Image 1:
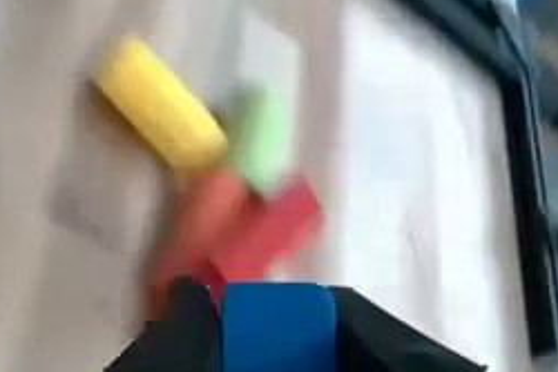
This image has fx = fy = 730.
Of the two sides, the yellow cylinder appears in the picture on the left.
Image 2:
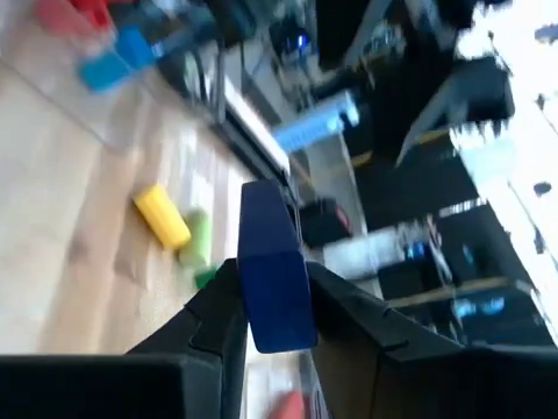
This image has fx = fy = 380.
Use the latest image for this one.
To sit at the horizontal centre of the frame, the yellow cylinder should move right.
